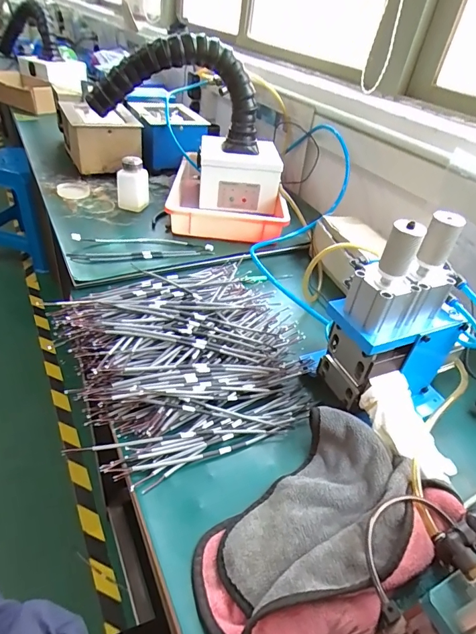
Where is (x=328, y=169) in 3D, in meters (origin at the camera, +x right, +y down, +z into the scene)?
(0.221, -0.360, 0.961)

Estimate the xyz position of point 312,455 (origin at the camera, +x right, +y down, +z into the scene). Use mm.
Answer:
(87, 163, 461)

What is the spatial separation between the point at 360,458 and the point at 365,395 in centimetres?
7.0

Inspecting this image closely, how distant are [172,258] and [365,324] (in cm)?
41.6

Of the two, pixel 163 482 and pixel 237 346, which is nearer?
pixel 163 482

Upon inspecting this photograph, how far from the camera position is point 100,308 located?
20.53 inches

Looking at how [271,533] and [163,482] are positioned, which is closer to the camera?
[271,533]

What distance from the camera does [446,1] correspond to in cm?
74.3

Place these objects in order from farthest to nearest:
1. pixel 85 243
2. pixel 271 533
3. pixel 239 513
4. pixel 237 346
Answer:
pixel 85 243 → pixel 237 346 → pixel 239 513 → pixel 271 533

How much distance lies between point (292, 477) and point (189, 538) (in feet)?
0.400

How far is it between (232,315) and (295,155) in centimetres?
61.7

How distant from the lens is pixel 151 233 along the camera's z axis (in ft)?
2.578

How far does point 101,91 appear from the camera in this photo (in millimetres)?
775

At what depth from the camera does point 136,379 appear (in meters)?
0.461

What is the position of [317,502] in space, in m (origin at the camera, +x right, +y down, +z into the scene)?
(0.079, 0.186, 0.392)

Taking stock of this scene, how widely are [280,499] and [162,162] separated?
2.950 feet

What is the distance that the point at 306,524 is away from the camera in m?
0.370

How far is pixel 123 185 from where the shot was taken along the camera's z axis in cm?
82.7

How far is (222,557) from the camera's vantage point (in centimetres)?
35.6

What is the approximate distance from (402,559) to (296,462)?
0.148m

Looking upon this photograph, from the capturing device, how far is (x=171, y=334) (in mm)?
504

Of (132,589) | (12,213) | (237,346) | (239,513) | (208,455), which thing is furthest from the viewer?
(12,213)

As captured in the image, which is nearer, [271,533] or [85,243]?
[271,533]
